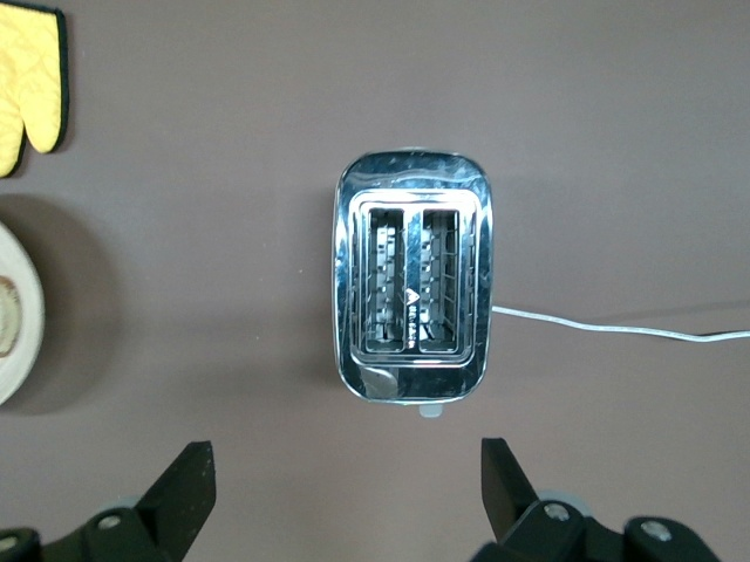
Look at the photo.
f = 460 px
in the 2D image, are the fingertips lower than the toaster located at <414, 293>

yes

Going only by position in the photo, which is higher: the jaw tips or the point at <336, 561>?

the jaw tips

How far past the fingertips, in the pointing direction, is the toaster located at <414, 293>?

27.8cm

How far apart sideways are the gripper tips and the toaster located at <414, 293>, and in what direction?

4.8cm to the right

